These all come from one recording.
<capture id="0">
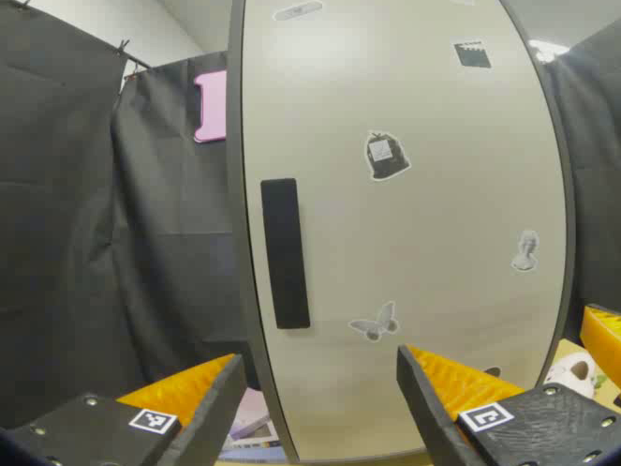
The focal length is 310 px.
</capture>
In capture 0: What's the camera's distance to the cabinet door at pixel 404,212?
280 mm
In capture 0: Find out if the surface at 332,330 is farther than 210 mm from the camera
yes
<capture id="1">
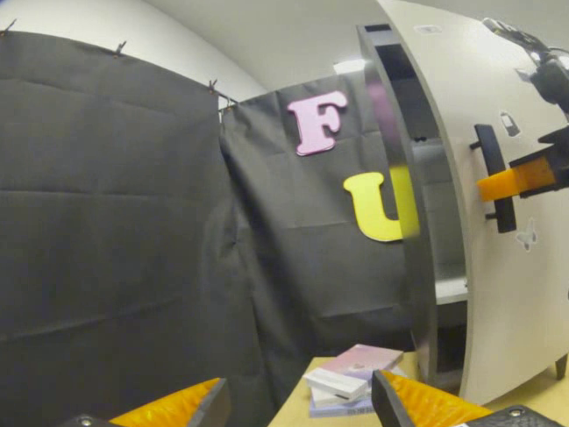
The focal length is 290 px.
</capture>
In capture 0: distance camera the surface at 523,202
276 mm
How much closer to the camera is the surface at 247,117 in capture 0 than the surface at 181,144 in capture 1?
816 mm
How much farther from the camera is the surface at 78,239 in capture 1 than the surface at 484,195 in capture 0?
357 mm
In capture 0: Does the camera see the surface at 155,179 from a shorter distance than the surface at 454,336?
no
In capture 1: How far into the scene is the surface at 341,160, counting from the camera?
1187 mm
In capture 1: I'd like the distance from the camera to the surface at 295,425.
516 mm
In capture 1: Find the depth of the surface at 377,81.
503 mm
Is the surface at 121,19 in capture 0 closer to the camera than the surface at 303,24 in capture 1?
yes
